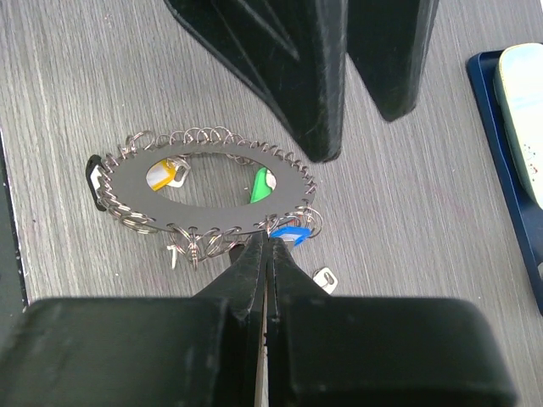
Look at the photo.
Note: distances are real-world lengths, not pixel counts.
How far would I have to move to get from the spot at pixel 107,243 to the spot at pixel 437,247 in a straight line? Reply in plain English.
Straight-line distance, the spot at pixel 107,243 to the spot at pixel 437,247: 334 millimeters.

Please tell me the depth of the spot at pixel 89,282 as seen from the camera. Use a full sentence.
Looking through the camera, the spot at pixel 89,282 is about 241 millimeters away.

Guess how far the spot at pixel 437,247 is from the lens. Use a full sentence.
The spot at pixel 437,247 has a depth from the camera of 372 millimeters.

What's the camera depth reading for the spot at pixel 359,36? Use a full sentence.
The distance from the camera to the spot at pixel 359,36 comes out to 137 millimeters.

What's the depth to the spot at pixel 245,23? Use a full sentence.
Relative to the camera, the spot at pixel 245,23 sits at a depth of 102 millimeters.

